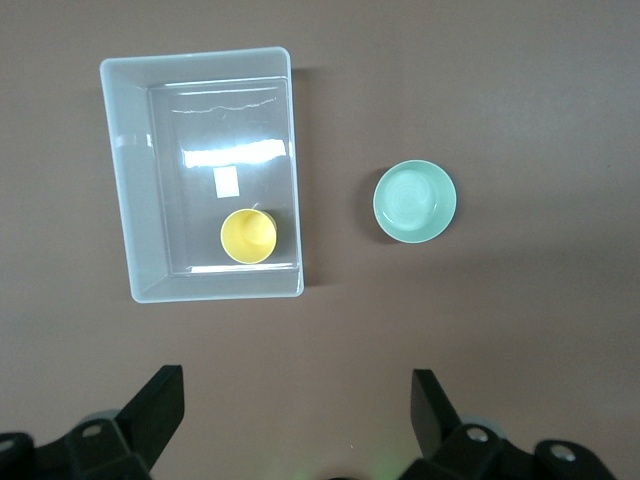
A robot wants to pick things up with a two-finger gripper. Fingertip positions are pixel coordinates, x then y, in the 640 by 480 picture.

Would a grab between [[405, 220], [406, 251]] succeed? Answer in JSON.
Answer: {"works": true}

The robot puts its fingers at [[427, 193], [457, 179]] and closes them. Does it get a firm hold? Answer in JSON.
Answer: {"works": true}

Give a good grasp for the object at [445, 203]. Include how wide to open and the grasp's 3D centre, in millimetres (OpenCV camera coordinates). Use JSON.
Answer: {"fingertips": [[419, 178], [427, 156]], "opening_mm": 33, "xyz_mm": [150, -115, 579]}

